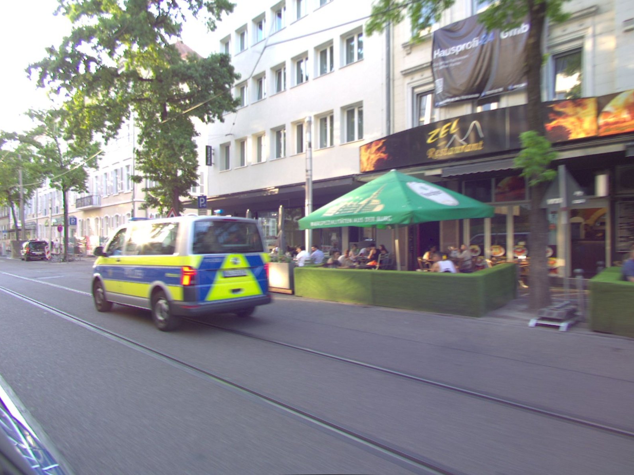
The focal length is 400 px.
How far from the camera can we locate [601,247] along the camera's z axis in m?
13.5

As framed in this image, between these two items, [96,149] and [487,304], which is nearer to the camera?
[487,304]

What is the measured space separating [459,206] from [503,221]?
8.69 m

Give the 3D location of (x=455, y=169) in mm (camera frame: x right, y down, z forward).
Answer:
(3936, -1878, 11108)

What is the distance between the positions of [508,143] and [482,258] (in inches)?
170

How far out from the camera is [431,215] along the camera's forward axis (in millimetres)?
8750

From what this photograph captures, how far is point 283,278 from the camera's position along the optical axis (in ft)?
23.4

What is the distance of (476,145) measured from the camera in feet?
35.8

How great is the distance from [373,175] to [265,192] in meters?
5.88

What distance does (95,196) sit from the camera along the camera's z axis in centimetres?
4073

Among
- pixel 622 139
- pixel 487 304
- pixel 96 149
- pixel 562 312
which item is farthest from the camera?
pixel 96 149

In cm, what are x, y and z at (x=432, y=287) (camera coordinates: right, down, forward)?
(249, 105, 840)

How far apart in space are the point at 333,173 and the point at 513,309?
10.7 metres

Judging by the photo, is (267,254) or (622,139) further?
(622,139)

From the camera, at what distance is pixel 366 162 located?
533 inches

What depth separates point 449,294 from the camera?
8154 mm

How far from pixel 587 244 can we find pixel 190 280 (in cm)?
1391

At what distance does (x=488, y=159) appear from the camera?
1052 centimetres

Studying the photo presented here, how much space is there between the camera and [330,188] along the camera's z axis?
52.0 ft

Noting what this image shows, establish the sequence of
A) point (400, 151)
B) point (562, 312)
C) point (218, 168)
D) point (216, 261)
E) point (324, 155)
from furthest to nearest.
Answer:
1. point (218, 168)
2. point (324, 155)
3. point (400, 151)
4. point (562, 312)
5. point (216, 261)

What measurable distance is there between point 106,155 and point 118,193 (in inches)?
186

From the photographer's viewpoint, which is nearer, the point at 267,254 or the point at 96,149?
the point at 267,254

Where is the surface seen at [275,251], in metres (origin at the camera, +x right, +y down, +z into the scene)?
(-0.71, 0.24, 7.00)
